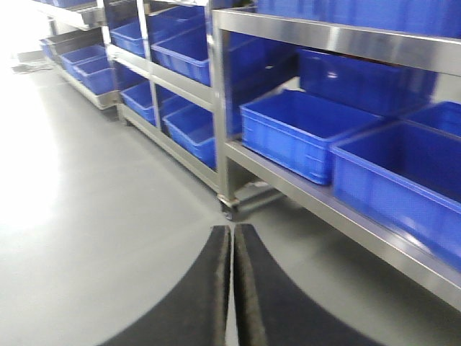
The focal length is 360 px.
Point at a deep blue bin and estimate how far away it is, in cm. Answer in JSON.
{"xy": [382, 89], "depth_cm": 124.0}
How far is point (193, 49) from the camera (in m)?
1.849
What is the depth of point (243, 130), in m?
1.408
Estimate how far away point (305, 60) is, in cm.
147.0
